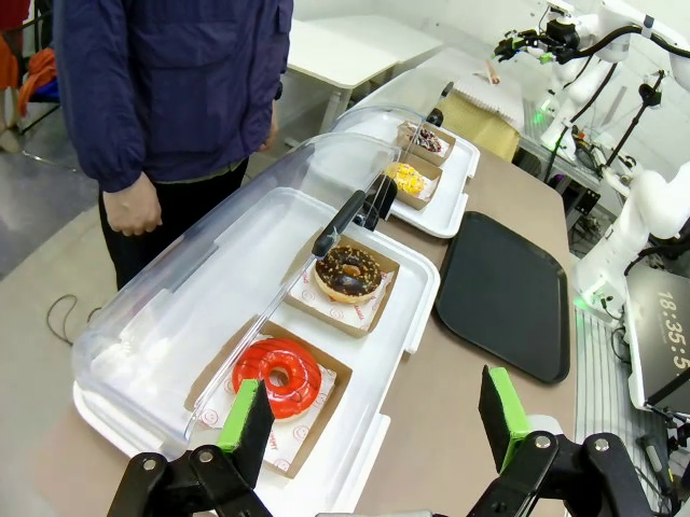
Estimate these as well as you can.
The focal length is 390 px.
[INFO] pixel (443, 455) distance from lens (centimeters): 41.7
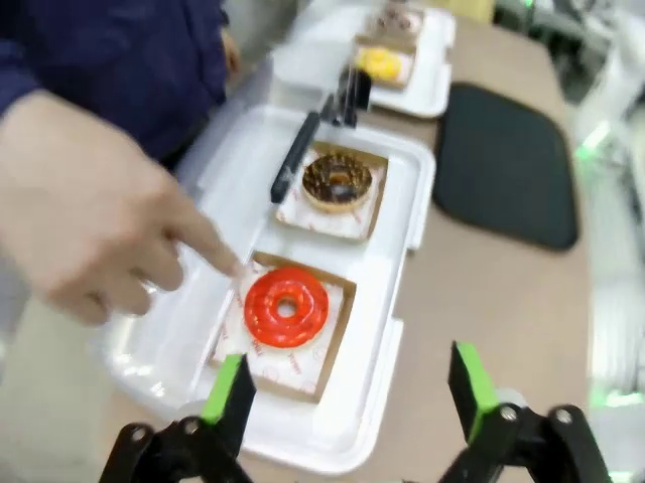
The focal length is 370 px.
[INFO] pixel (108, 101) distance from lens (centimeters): 43.5
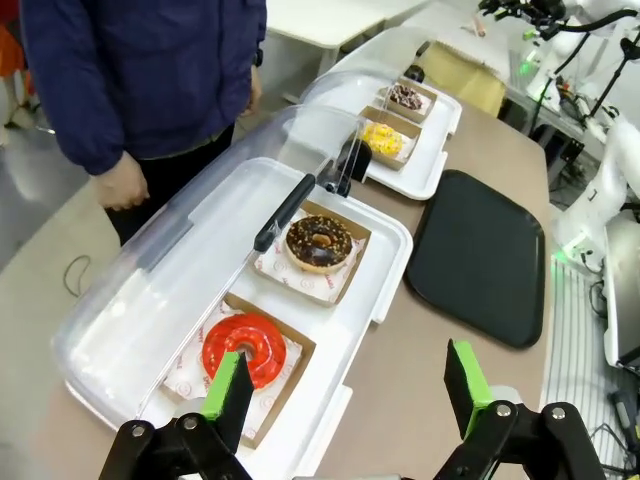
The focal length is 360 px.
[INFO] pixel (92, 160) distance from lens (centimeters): 46.4
